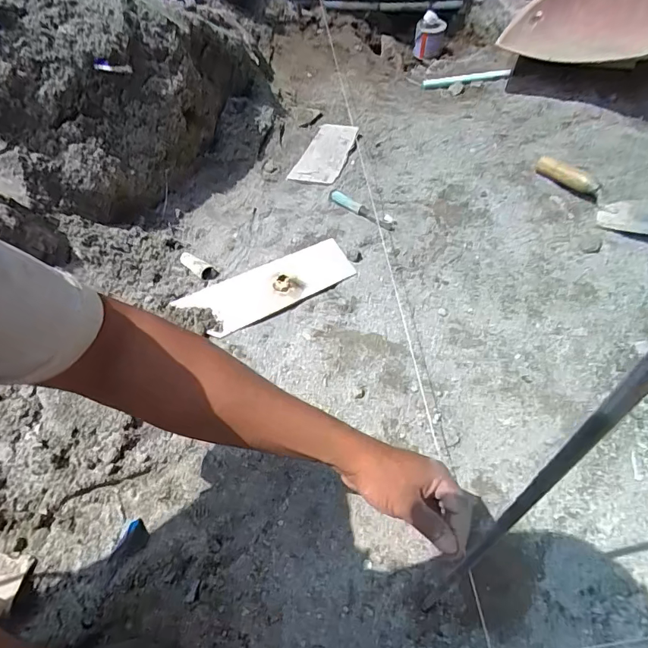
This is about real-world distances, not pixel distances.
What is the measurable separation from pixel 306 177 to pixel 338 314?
1.352 feet

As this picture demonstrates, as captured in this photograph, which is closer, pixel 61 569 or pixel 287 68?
pixel 61 569

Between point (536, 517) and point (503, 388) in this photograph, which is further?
point (503, 388)

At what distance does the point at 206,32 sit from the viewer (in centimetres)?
93.7

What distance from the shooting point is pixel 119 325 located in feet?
1.165

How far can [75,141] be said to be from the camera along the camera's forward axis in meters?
0.751

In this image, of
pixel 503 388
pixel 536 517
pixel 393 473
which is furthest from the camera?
pixel 503 388

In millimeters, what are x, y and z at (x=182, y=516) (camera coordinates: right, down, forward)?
(-167, 227, 526)

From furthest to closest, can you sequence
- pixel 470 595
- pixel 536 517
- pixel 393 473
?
1. pixel 536 517
2. pixel 470 595
3. pixel 393 473

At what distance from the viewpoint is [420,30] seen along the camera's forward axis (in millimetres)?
1641

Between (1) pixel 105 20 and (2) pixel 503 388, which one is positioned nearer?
(2) pixel 503 388

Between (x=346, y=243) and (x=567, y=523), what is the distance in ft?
1.837

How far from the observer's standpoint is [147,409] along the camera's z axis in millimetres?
379

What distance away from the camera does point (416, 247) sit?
2.769ft

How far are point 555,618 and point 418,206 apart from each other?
72.2 cm

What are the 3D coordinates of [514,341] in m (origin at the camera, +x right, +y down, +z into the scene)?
(0.298, 0.028, 0.695)

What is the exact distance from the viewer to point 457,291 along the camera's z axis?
2.524 ft

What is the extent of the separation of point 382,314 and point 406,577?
1.282 feet

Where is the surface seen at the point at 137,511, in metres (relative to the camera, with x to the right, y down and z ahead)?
(-0.220, 0.221, 0.526)

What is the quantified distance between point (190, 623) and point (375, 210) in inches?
28.77

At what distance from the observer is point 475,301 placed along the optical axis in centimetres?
75.3

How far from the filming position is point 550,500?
0.537 meters

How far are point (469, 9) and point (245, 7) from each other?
0.890 m
